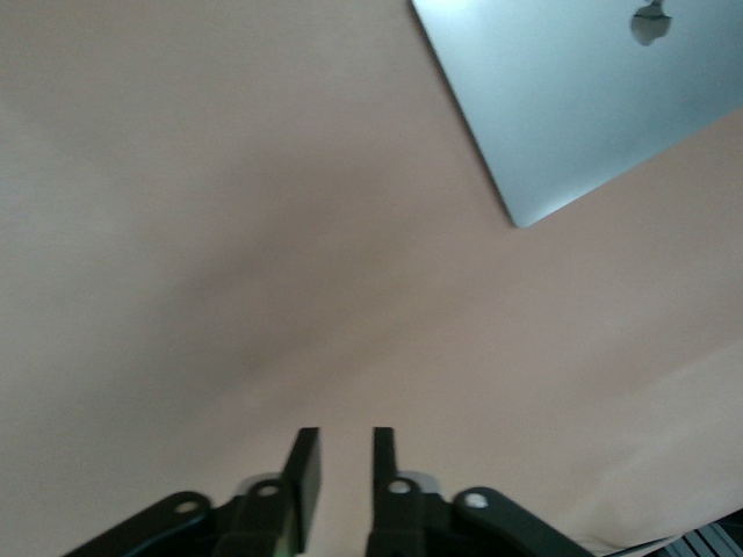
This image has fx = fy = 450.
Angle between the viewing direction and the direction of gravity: 26°
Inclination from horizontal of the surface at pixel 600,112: 2°
